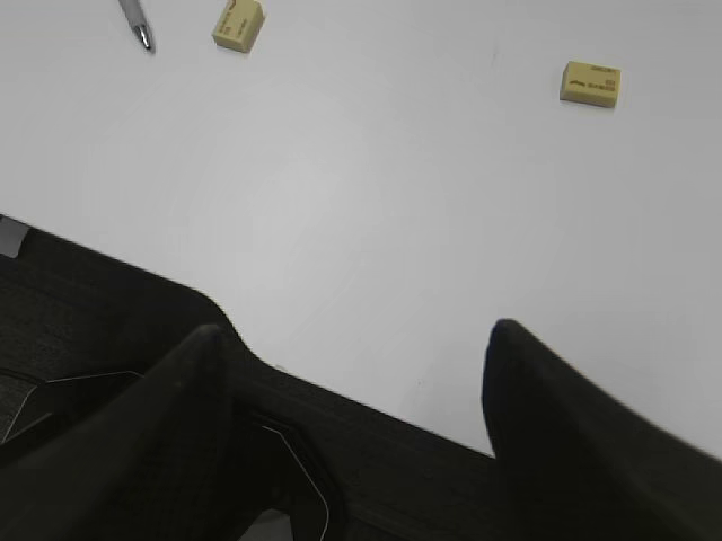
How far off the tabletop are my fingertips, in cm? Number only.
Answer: 18.8
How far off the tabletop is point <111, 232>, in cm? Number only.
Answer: 0.0
